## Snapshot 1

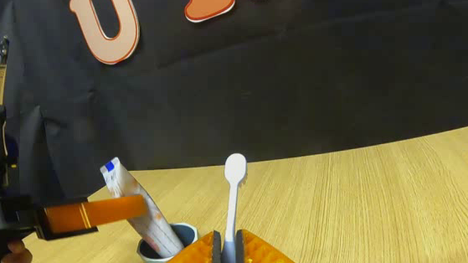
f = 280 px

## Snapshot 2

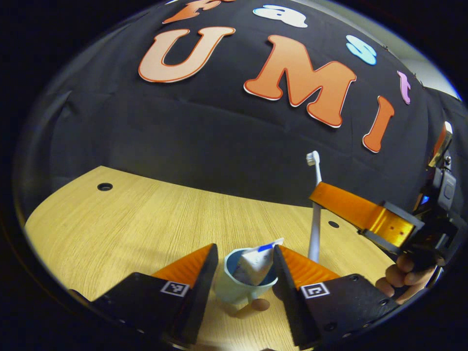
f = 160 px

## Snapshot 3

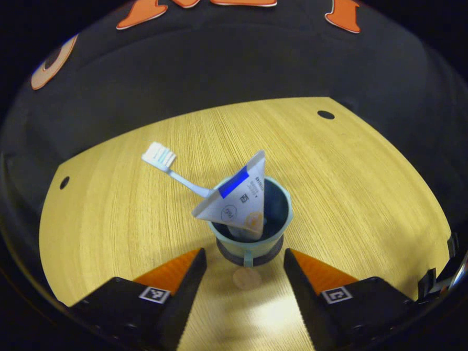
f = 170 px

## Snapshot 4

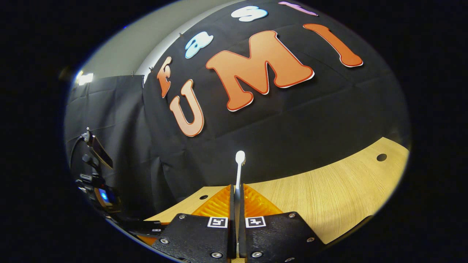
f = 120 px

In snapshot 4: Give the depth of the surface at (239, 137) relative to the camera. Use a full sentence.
The estimated depth of the surface at (239, 137) from the camera is 49.3 cm.
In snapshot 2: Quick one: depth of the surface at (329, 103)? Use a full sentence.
Relative to the camera, the surface at (329, 103) sits at a depth of 42.0 cm.
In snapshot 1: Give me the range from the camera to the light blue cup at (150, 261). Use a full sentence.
Along the camera's viewing axis, the light blue cup at (150, 261) is 24.8 cm out.
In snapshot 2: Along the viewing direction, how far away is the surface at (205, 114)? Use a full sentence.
From the lens, the surface at (205, 114) is about 44.6 cm away.
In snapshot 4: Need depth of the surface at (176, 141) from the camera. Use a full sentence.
In camera coordinates, the surface at (176, 141) has a depth of 73.2 cm.
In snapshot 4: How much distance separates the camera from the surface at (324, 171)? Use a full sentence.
The surface at (324, 171) appears at a camera distance of 33.5 cm.
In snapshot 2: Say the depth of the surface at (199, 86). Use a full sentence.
The scene depth at the surface at (199, 86) is 40.6 cm.
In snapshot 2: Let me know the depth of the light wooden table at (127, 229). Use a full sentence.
The range from the camera to the light wooden table at (127, 229) is 27.7 cm.
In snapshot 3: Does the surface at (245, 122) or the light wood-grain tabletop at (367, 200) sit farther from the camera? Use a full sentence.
Depth comparison of the surface at (245, 122) and the light wood-grain tabletop at (367, 200): the farther is the surface at (245, 122).
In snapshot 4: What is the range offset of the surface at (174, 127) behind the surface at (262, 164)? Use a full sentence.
The range offset of the surface at (174, 127) beyond the surface at (262, 164) is 23.5 cm.
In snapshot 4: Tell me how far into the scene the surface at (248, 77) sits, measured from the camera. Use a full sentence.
The surface at (248, 77) has a depth from the camera of 38.6 cm.
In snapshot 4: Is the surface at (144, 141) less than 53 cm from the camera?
no
